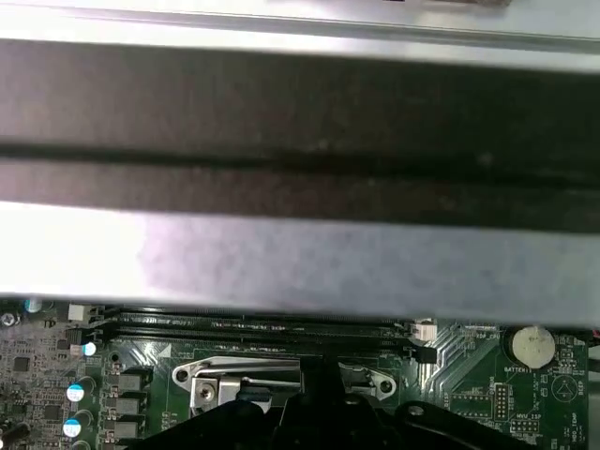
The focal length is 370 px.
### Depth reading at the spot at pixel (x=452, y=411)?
6.7 inches

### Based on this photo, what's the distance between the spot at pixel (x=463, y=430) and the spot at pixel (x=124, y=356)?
5.7 inches

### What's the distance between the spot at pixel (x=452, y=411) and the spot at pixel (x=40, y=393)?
7.5 inches

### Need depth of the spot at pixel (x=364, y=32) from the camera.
8.2 inches

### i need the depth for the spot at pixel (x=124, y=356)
6.7 inches

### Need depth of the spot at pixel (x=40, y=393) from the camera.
6.7 inches

